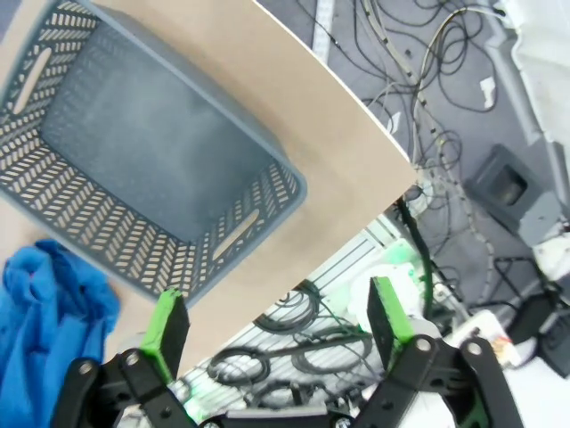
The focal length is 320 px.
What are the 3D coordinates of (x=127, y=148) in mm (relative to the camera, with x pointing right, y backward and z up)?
(-198, -368, 95)

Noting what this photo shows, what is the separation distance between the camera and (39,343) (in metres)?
0.381

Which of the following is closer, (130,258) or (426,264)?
(130,258)

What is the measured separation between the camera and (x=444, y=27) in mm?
1085

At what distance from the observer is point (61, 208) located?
31.2cm

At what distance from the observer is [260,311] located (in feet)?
1.782

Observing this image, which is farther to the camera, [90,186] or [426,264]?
[426,264]

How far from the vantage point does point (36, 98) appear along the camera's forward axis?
26.9 centimetres

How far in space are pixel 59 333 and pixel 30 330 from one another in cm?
5.1

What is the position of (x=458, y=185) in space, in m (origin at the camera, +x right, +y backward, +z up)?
(0.902, -1.511, 0.202)

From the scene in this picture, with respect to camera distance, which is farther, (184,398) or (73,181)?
(184,398)

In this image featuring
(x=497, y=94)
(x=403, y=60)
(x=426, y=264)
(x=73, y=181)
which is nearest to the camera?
(x=73, y=181)

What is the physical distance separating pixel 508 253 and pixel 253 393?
1887 mm

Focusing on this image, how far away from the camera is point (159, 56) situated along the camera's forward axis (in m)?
0.214

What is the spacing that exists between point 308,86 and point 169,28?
17.8cm

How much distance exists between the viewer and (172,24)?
0.300 meters

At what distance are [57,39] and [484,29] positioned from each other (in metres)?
1.599

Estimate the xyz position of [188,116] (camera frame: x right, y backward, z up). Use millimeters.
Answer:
(-114, -358, 127)

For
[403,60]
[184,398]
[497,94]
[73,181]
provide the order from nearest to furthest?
[73,181] → [184,398] → [403,60] → [497,94]

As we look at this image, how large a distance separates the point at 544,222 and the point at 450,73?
856 mm

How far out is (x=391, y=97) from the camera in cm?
123.8

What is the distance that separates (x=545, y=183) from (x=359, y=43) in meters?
1.515

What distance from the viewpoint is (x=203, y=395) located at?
934 mm
